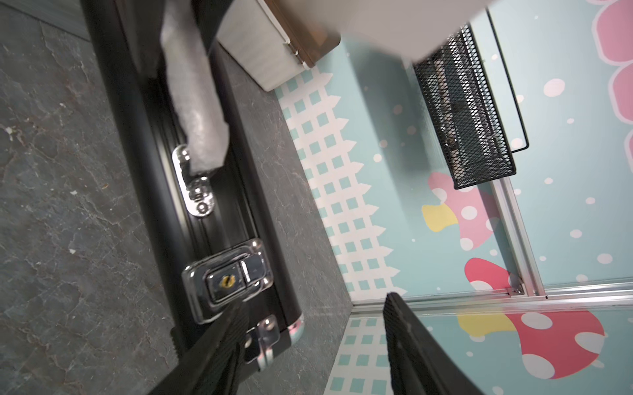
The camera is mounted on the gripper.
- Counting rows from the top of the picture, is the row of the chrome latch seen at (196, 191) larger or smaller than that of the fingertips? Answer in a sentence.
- The row number is smaller for the chrome latch seen at (196, 191).
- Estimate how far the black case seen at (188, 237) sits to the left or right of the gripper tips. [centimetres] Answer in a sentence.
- Taken left-right from the claw, the black case is located 6.0 cm left.
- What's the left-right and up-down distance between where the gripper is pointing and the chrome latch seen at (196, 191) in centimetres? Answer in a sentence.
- Aiming the tool tip at the chrome latch seen at (196, 191) without moving forward requires 5.8 cm left and 3.9 cm up.
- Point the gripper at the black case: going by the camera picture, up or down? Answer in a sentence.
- In image space, the end effector points at the black case after moving up.
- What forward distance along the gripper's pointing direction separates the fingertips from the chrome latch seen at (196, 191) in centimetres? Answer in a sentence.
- The remaining forward travel before the fingers are even with the chrome latch seen at (196, 191) is 3.5 cm.
